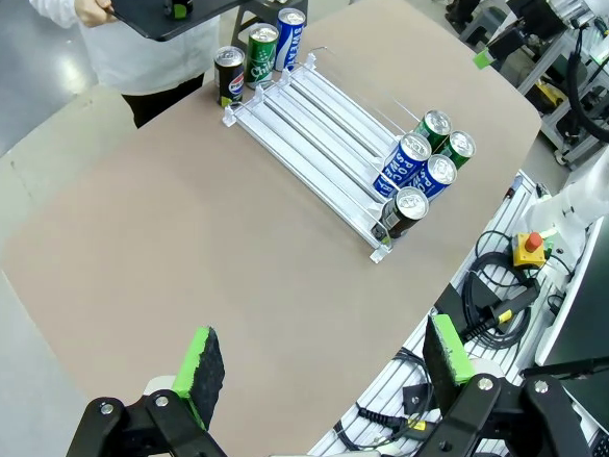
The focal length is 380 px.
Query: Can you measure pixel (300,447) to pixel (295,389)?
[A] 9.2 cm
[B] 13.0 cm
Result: A
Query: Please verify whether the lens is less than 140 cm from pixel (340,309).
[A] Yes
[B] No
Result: A
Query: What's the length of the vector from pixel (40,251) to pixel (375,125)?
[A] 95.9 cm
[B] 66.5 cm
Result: B
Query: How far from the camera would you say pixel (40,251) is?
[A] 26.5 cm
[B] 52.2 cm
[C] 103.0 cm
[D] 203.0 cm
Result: B
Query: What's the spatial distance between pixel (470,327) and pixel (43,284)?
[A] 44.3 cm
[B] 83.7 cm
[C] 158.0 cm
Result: B
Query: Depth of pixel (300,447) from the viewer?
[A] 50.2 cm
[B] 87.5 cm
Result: A
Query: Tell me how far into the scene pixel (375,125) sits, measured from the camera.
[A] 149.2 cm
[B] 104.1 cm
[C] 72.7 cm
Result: C
